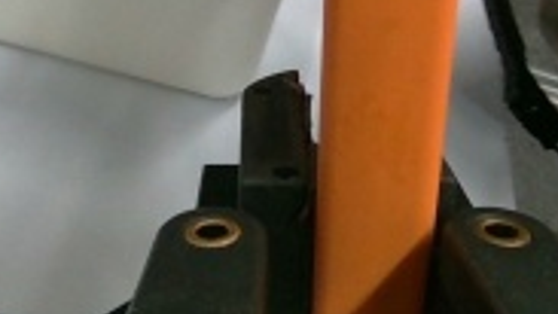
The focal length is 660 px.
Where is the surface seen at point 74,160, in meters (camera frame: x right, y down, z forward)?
(-0.087, 0.001, 0.281)

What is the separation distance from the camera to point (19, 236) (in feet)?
0.835

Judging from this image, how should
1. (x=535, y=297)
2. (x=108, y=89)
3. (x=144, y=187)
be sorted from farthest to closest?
(x=108, y=89) → (x=144, y=187) → (x=535, y=297)

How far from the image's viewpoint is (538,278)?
0.068 metres

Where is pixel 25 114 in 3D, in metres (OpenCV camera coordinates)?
(-0.112, -0.019, 0.290)

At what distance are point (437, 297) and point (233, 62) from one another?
225mm

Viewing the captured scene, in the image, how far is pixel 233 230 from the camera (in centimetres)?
7.5

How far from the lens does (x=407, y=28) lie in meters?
0.069

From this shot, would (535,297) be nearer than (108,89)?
Yes

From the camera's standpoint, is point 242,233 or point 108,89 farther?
point 108,89

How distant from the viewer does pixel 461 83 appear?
0.370 meters

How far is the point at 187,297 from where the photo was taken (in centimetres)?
6.4

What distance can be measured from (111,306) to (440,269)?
0.192 metres

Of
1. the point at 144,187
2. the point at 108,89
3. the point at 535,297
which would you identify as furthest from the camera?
the point at 108,89

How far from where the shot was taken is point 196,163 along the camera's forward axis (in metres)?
0.296

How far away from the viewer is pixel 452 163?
331mm

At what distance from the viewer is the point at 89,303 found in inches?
9.67

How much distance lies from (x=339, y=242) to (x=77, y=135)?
233 millimetres

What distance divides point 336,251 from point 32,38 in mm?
261

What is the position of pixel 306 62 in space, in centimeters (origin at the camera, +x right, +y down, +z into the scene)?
(1.4, -5.0, 35.0)

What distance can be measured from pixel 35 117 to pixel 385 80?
249mm
